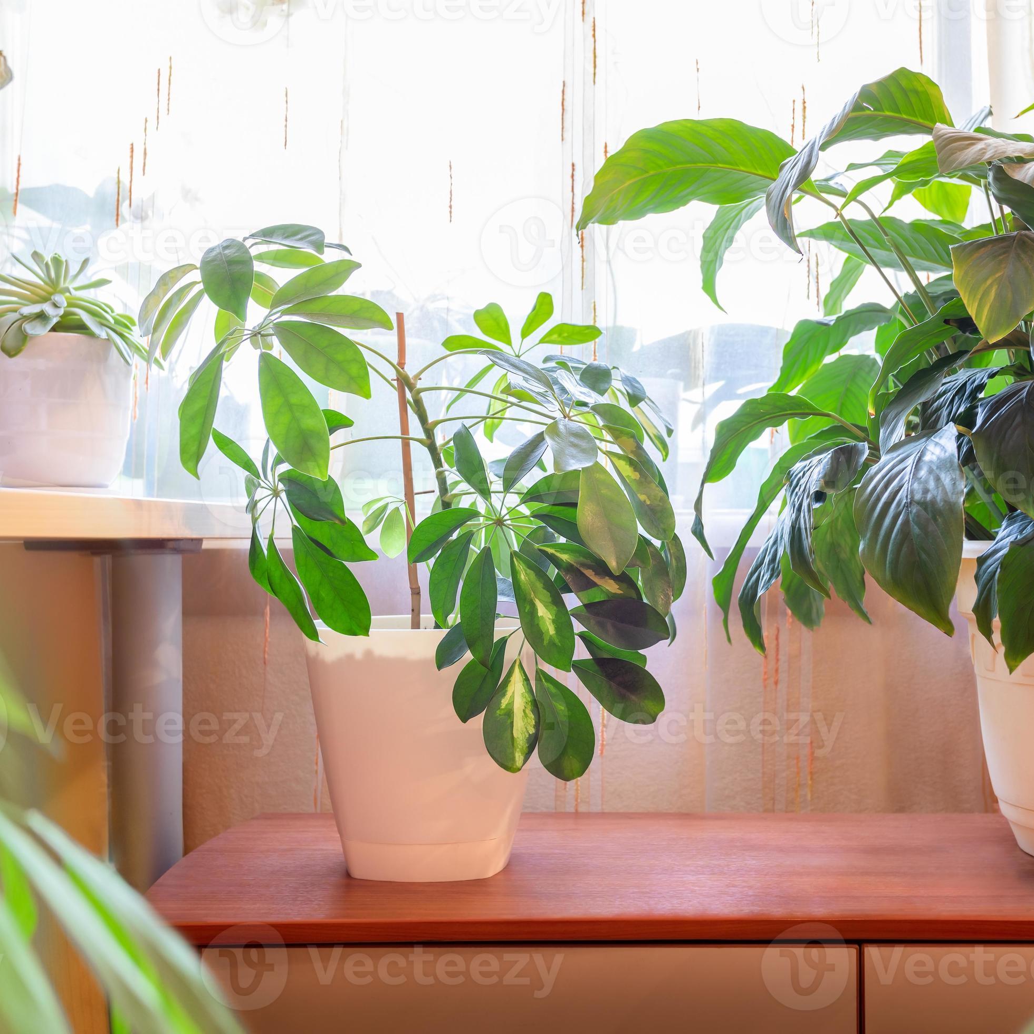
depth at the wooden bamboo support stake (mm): 890
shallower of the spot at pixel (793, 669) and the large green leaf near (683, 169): large green leaf near (683, 169)
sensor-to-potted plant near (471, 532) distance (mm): 815
